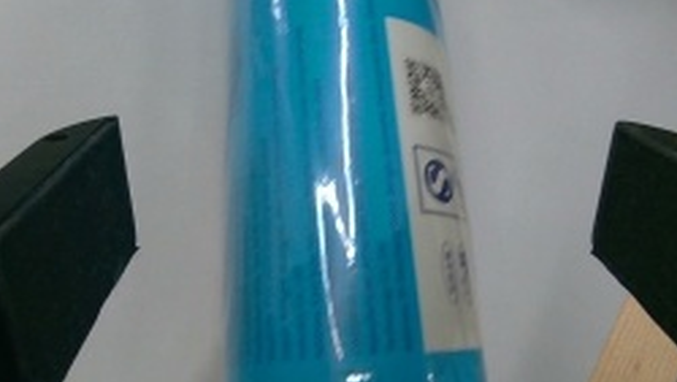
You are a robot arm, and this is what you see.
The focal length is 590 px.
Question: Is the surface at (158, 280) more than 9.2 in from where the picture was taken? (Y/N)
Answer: N.

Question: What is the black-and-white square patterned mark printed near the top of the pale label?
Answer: It is a QR code.

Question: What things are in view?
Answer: A shiny blue cylindrical package with a pale label, two dark gripper fingers, a pale surface and a bit of light wood are in view.

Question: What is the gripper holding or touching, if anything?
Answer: Nothing

